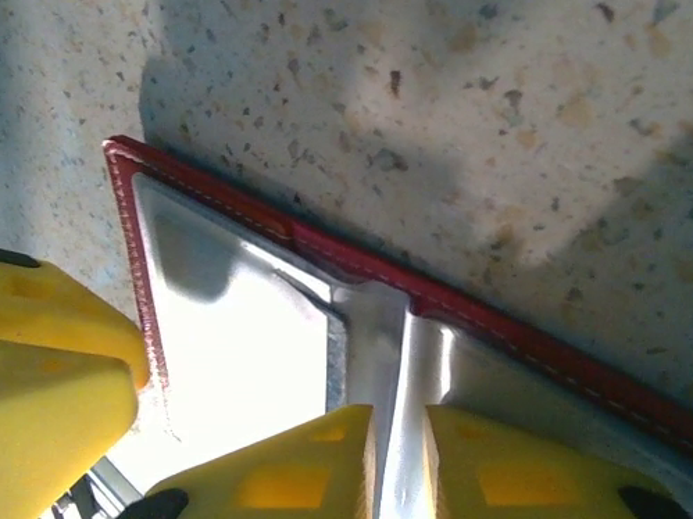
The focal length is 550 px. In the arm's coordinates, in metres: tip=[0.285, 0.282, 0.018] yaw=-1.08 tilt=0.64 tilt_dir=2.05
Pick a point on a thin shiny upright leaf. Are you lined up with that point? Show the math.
Thin shiny upright leaf: at (417, 351)
Spot straight below the gripper: (406, 424)
Error right in the picture ≈ 0.002 m
Error up in the picture ≈ 0.017 m
Picture right, in the arm's axes = (cos(yaw), sin(yaw)) = (cos(-1.08), sin(-1.08)) = (0.471, -0.882)
Picture up, in the arm's axes = (-sin(yaw), cos(yaw)) = (0.882, 0.471)
Move = error right × picture right + error up × picture up = 0.002 × (0.471, -0.882) + 0.017 × (0.882, 0.471) = (0.016, 0.006) m
Goal = tip + move = (0.285, 0.282) + (0.016, 0.006) = (0.301, 0.288) m
Distance to move = √(0.016² + 0.006²) = 0.017 m
Lined up (within 0.02 m)? 0.017 < 0.02, so yes
